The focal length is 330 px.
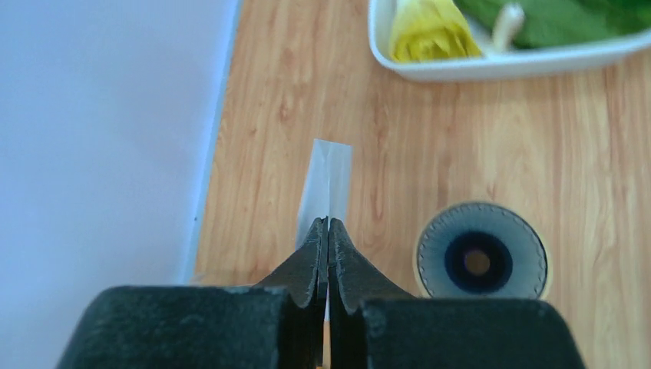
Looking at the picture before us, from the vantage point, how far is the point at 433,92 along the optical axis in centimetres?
51.3

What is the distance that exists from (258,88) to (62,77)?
317 millimetres

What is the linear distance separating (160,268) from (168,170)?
0.571 feet

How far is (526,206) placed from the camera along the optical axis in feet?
1.41

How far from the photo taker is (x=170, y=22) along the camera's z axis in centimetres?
58.9

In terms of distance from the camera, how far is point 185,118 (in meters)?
0.62

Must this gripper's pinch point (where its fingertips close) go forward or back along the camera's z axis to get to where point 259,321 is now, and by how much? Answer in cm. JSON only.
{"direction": "back", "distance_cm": 11.7}

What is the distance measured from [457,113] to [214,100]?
1.570 feet

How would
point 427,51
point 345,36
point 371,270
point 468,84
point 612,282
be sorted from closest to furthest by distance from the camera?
1. point 371,270
2. point 612,282
3. point 427,51
4. point 468,84
5. point 345,36

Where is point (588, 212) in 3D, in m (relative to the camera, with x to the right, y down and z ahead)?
(0.312, 0.030, 0.399)

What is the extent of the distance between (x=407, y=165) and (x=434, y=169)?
41 mm

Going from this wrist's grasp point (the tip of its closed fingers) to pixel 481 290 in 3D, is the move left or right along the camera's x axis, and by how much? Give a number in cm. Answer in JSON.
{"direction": "right", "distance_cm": 13.8}

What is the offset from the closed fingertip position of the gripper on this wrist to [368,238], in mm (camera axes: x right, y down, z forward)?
(58, 60, 357)

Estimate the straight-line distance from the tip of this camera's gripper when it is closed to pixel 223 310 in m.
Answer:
0.12

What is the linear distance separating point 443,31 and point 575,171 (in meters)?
0.24

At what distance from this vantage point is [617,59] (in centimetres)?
40.9

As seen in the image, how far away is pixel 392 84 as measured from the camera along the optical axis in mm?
545

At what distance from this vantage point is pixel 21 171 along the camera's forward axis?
15.90 inches

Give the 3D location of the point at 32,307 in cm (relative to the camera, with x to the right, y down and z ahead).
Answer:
(-37.8, 15.1, 41.5)

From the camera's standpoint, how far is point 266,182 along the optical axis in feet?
2.00

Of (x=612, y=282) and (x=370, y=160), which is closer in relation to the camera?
(x=612, y=282)

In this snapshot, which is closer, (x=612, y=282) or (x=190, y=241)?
(x=612, y=282)

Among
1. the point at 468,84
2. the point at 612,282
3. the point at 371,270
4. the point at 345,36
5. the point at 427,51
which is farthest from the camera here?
the point at 345,36

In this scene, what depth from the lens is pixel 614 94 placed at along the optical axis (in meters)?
0.41

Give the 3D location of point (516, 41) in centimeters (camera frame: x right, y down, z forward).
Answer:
(24.6, -19.5, 43.8)

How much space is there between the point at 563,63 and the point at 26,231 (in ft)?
2.30
